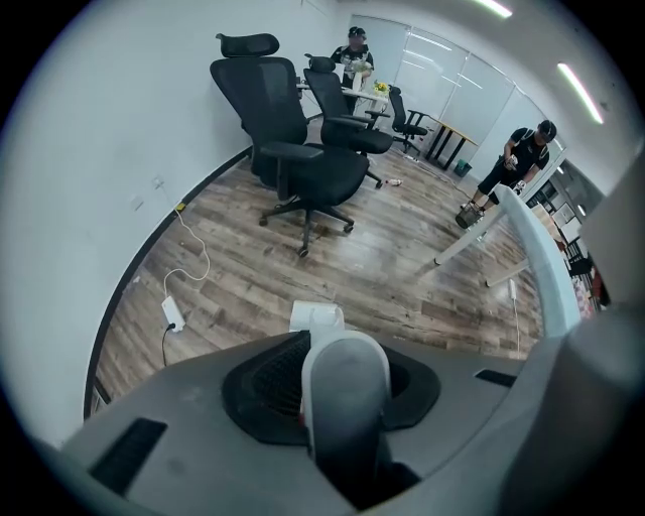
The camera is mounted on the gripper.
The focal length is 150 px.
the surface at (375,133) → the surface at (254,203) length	121.2 cm
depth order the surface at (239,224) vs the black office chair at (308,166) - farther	the surface at (239,224)
